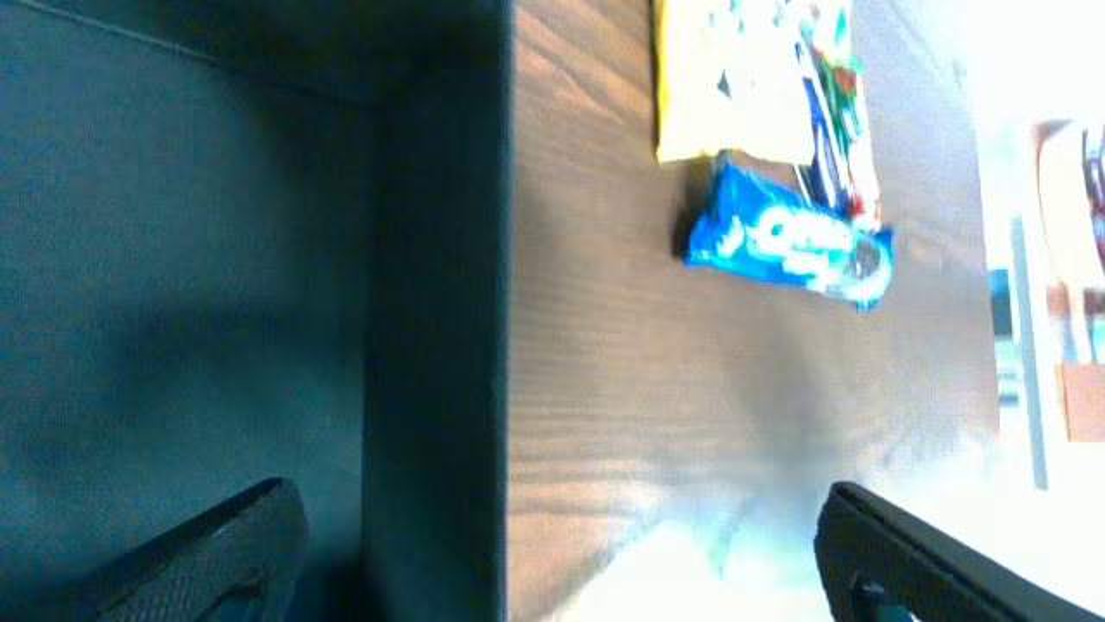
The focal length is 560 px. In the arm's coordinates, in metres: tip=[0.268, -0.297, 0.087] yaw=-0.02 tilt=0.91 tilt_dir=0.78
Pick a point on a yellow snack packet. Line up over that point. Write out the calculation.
Yellow snack packet: at (731, 88)
Going straight down, the gripper lands at: (336, 456)
Gap right in the picture ~ 0.167 m
Gap up in the picture ~ 0.169 m
Picture right, in the arm's axes = (cos(yaw), sin(yaw)) = (cos(-0.02), sin(-0.02)) = (1.000, -0.020)
Picture up, in the arm's axes = (-sin(yaw), cos(yaw)) = (0.020, 1.000)
Move = gap right * picture right + gap up * picture up = 0.167 * (1.000, -0.020) + 0.169 * (0.020, 1.000) = (0.170, 0.166) m
Target = tip + move = (0.268, -0.297) + (0.170, 0.166) = (0.438, -0.131) m
Length of the move = sqrt(0.170**2 + 0.166**2) = 0.238 m
Lined up before the move (within 0.02 m)? 0.238 >= 0.02, so no
